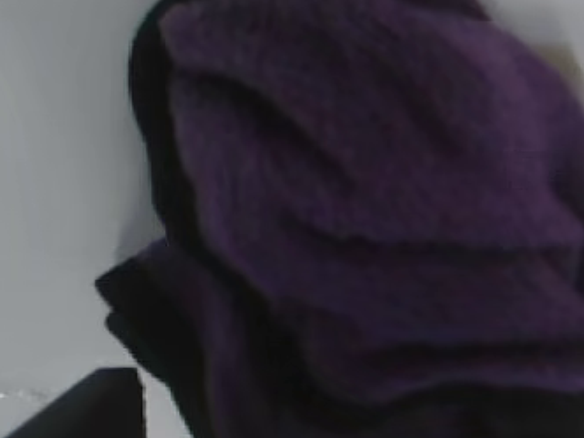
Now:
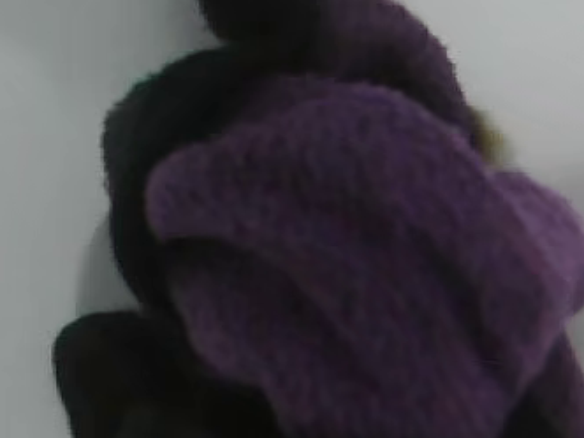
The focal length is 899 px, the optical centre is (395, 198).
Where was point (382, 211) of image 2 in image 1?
moved
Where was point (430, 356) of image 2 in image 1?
moved
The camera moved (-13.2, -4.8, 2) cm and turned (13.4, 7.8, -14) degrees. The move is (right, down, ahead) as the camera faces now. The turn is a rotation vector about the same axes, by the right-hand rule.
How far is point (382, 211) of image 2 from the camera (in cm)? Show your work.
In image 1: it moved, so can't triangulate
Depth by eye ≈ 10.4 cm
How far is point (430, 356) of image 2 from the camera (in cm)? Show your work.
In image 1: it moved, so can't triangulate
Depth by eye ≈ 10.0 cm
